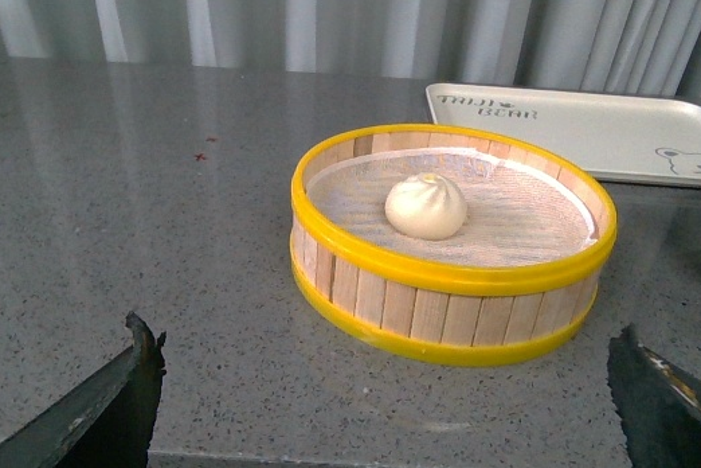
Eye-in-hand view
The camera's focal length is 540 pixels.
Query: Picture-wise, does getting the white pleated bun to the yellow-rimmed steamer basket at (441, 301) require moving it down or up?
Result: Down
Query: Does moving the gripper forward 20 in result in the fingertips stopping short of the white pleated bun? True or false?
Result: False
Query: To keep away from the white pleated bun, should the gripper head left or head right?
Result: Left
Query: From the camera's perspective, does the hand sit right or left of the yellow-rimmed steamer basket at (441, 301)?
Result: Left
Query: would the gripper's fingertips end up short of the yellow-rimmed steamer basket at (441, 301) after going 10 in forward? True or false?
Result: False
